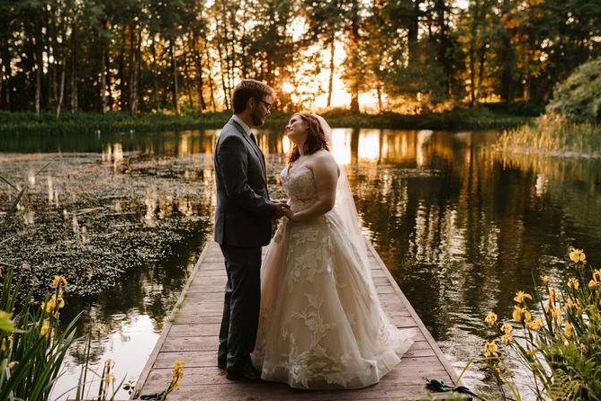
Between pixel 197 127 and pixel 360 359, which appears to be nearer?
pixel 360 359

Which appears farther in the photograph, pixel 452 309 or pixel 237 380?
pixel 452 309

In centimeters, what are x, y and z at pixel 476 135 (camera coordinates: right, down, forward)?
(909, -337, 2982)

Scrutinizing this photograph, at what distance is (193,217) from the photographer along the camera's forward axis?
10.2m

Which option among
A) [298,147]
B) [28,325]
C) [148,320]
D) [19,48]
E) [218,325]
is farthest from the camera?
[19,48]

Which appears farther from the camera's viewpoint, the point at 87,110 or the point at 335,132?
the point at 87,110

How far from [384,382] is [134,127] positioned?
34520 mm

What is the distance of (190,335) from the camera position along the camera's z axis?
170 inches

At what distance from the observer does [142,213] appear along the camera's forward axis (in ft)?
34.2

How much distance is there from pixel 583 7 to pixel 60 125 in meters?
34.0

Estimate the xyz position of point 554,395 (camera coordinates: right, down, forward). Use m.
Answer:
(1.01, 0.78, 2.32)

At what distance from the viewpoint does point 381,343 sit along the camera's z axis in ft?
12.2

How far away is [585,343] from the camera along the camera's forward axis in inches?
102

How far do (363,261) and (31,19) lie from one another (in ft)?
113

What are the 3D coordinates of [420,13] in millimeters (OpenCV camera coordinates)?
(8244, -12886, 39464)

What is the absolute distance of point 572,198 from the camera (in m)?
11.9

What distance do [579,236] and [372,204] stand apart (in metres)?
3.87

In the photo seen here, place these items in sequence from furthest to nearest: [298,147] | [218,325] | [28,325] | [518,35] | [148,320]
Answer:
[518,35]
[148,320]
[218,325]
[298,147]
[28,325]

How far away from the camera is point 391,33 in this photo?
39.5 metres

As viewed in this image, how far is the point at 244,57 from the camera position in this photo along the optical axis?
4559 centimetres

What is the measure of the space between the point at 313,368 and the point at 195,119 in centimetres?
3681

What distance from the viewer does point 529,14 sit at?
1510 inches

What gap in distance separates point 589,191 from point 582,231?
4.08m
